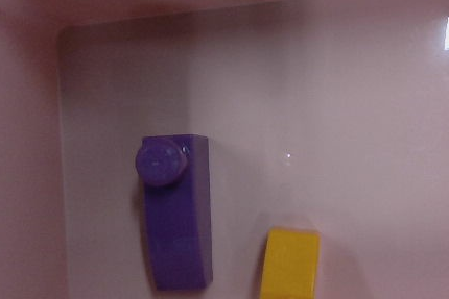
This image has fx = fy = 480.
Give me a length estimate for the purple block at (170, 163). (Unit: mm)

93 millimeters

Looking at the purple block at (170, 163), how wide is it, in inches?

1.5 inches

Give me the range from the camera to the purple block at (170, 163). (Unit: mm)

268 millimeters

